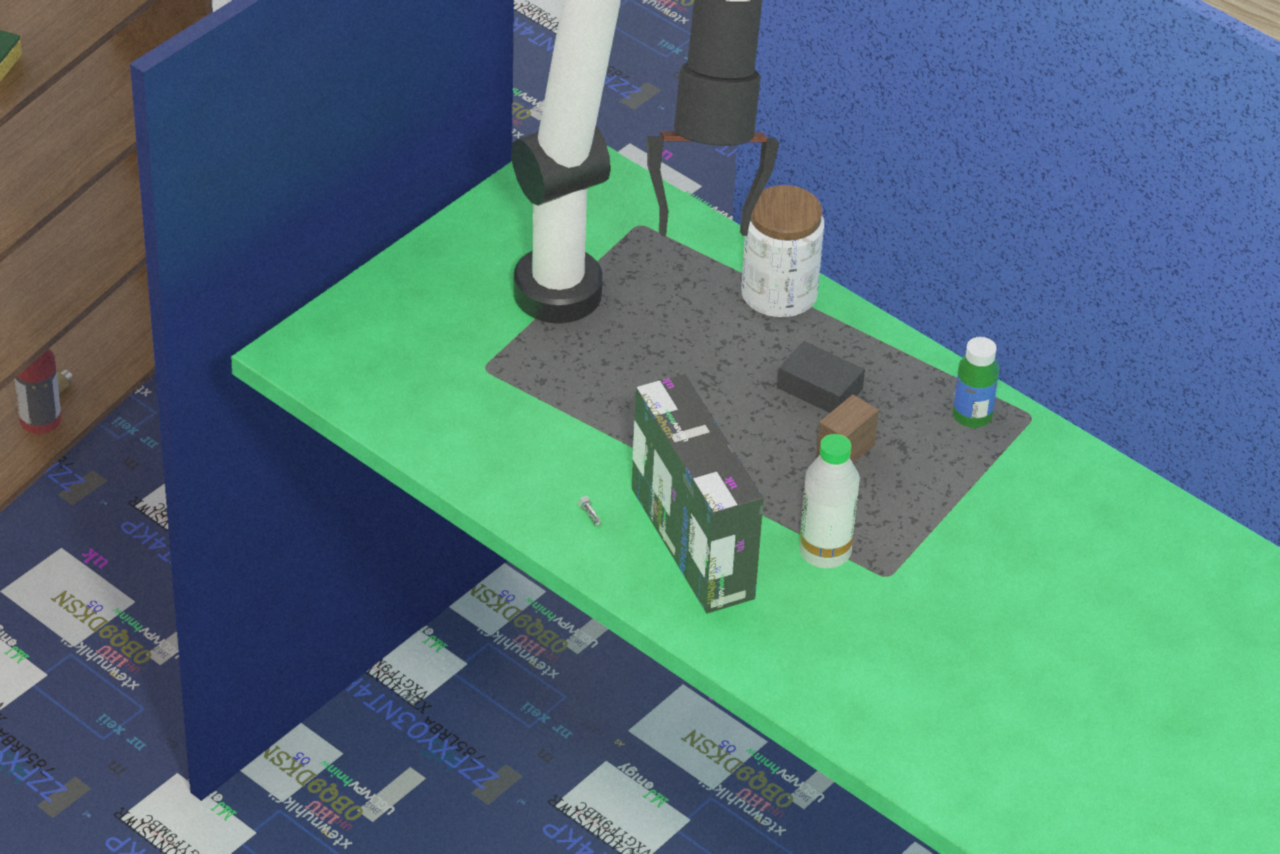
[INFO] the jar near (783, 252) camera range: 3.9 meters
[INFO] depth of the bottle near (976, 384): 3.8 meters
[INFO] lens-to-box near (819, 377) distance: 3.8 meters
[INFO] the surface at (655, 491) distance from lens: 3.7 meters
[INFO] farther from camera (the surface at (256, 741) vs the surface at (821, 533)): The surface at (256, 741)
